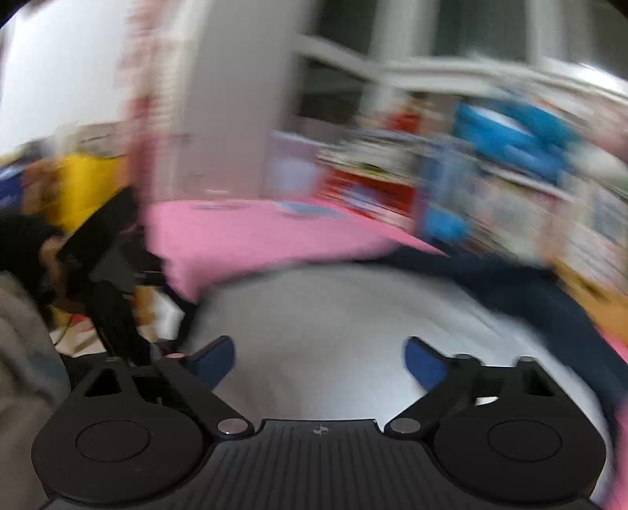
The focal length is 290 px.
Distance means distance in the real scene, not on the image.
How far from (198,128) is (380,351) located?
0.710 m

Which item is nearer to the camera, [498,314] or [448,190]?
[498,314]

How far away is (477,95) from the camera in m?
0.721

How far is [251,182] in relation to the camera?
821 millimetres

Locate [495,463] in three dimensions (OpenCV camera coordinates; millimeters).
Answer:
(32, 36, 38)

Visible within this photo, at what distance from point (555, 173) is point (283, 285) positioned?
2.115ft

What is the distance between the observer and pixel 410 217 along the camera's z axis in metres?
0.758

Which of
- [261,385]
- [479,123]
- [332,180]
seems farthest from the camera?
[332,180]

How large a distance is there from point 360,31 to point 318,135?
481mm

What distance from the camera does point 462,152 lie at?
2.106 ft

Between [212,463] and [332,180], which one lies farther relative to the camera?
[332,180]

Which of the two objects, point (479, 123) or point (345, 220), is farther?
point (345, 220)

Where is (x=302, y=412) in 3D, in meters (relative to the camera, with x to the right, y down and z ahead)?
(-0.013, 0.106, 0.200)

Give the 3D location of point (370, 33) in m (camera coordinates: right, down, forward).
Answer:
(0.190, -0.902, 0.859)

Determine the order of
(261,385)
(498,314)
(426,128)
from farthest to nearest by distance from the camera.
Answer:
(426,128), (498,314), (261,385)

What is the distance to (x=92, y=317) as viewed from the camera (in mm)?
170

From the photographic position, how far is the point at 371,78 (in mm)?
910

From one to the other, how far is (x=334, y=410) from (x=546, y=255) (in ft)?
1.989

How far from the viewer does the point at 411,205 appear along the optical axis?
0.750 m

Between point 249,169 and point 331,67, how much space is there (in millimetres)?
451

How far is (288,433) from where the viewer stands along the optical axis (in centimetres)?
5.4

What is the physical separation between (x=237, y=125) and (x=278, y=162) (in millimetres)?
174

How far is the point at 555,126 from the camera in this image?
17.71 inches
